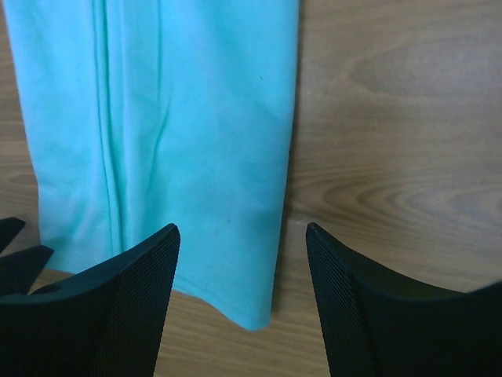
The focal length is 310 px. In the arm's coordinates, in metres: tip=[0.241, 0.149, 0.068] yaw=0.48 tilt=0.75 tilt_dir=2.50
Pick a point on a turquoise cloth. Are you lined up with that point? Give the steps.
Turquoise cloth: pixel (158, 102)
Where the gripper would land if lowered straight down: (269, 208)
Error right in the picture: about -0.081 m
Error up in the picture: about 0.066 m
Picture right, in the arm's axes = (cos(yaw), sin(yaw)) = (cos(0.48), sin(0.48)) = (0.887, 0.462)
Picture up, in the arm's axes = (-sin(yaw), cos(yaw)) = (-0.462, 0.887)
Move = error right * picture right + error up * picture up = -0.081 * (0.887, 0.462) + 0.066 * (-0.462, 0.887) = (-0.102, 0.021) m
Goal = tip + move = (0.241, 0.149) + (-0.102, 0.021) = (0.139, 0.170) m
Distance to move = sqrt((-0.102)^2 + 0.021^2) = 0.104 m
Lined up (within 0.02 m)? 0.104 >= 0.02, so no
